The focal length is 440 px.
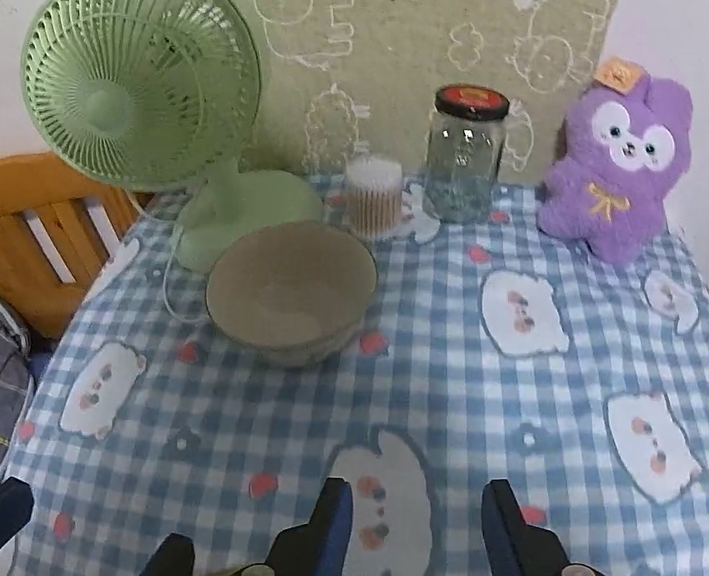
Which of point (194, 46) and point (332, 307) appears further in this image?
point (332, 307)

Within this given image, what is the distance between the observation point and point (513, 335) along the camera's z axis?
35.9cm

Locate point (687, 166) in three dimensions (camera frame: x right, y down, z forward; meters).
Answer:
(0.335, -0.150, 0.355)

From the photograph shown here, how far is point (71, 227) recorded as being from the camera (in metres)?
0.611

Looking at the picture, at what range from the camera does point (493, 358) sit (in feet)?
1.125

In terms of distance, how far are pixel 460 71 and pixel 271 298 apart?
31.4 centimetres

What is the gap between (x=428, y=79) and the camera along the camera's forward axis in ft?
1.470

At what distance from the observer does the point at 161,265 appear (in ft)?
1.487

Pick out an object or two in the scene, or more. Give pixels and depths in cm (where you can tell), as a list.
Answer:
- counter [562,391]: 31.4 cm
- glass jar [467,155]

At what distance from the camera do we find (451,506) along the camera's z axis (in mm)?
259

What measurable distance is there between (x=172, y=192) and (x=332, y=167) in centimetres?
21.9

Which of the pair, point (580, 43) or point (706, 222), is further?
point (706, 222)

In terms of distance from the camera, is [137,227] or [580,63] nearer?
[580,63]

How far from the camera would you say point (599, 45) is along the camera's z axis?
0.372 meters

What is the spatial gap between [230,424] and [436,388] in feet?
0.524

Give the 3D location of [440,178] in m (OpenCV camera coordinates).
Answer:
(0.082, -0.112, 0.430)

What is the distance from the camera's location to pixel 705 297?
384 millimetres

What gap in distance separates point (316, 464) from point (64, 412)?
248 mm
